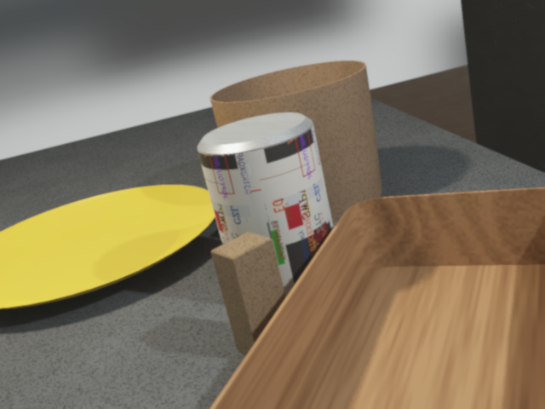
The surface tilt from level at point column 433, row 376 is 0°.
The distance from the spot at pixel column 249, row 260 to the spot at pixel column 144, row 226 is 279 mm.
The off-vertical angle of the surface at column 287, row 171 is 0°.
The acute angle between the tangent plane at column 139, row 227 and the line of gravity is 90°.
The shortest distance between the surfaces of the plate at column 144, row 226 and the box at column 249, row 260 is 120 mm.
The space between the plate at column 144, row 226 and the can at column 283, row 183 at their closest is 54 mm.
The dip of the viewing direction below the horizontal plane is 19°.
